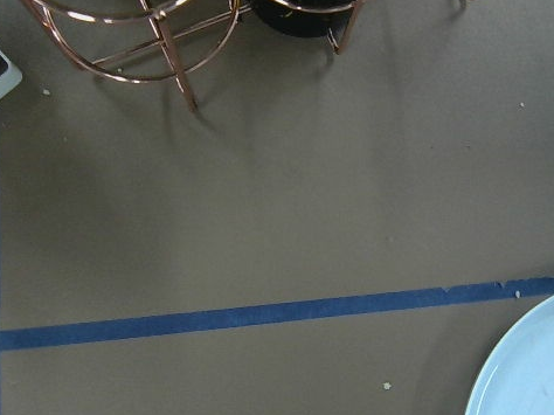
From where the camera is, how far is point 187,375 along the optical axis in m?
0.281

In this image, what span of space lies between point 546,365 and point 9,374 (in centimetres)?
27.7

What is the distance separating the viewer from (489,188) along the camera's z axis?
0.303 meters

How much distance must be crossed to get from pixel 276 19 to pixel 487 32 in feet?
0.418

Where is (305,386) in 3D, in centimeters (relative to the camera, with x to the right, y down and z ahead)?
(1.5, 9.3, 28.3)

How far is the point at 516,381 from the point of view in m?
0.286

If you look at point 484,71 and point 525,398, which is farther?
point 484,71

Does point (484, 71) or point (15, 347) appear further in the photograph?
point (484, 71)

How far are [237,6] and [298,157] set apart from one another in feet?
0.281

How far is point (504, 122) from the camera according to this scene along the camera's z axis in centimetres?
30.9

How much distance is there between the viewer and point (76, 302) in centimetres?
28.3

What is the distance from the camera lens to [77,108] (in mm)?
296

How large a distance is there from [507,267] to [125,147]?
0.219m

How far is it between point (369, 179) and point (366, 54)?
0.073 meters

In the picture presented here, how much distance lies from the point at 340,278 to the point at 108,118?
5.97 inches

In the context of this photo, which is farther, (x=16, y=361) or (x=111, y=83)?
(x=111, y=83)

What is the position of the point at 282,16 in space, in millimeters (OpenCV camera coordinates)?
(3, -102, 288)

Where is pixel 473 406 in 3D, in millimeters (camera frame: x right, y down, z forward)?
(103, 104, 281)

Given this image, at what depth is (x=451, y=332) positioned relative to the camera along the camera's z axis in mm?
292

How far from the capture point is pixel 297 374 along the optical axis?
11.17 inches

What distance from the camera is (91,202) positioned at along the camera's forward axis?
290mm
